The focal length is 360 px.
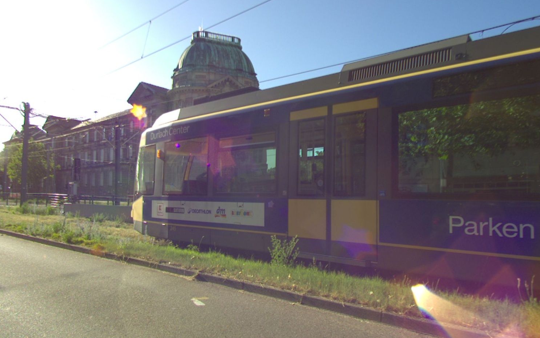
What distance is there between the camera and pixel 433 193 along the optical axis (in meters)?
4.95

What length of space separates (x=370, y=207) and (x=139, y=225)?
6007mm

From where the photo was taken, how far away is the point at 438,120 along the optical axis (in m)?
7.12

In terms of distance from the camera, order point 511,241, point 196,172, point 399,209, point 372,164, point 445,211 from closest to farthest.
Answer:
point 511,241 → point 445,211 → point 399,209 → point 372,164 → point 196,172

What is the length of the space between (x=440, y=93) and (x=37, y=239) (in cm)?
1045

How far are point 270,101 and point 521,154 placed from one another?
14.2 ft

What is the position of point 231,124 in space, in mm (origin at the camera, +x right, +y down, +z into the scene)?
(-765, -850, 7188)

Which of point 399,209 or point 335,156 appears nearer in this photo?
point 399,209

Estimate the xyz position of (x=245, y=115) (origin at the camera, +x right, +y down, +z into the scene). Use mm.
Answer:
(-479, -988, 6980)

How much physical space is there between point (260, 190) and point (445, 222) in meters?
3.01

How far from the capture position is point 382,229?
5298mm

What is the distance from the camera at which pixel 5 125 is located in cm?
2392

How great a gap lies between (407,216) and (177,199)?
4.91 m

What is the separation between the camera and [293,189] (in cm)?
622

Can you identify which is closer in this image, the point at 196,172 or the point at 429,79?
the point at 429,79

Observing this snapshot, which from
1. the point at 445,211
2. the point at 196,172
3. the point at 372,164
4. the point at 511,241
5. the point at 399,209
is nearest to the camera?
the point at 511,241

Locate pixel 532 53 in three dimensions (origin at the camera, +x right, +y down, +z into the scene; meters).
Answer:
(2.99, -1.28, 4.47)

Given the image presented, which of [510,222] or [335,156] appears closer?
[510,222]

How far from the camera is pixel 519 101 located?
6.34 meters

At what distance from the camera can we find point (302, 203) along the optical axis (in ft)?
20.0

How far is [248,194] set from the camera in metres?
6.80

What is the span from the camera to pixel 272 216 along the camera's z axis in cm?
645

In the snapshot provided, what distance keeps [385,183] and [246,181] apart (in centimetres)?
324
